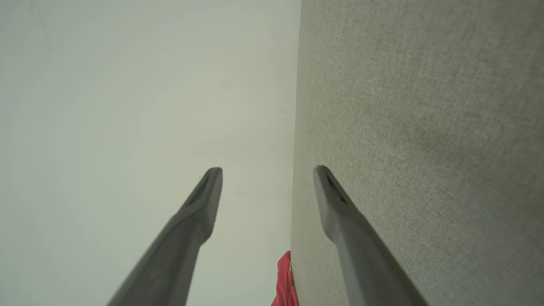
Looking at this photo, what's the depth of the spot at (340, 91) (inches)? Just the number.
9.9

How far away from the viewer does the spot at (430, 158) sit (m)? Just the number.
0.135

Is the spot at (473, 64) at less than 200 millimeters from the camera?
Yes.

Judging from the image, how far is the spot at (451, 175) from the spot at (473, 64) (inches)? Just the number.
2.2

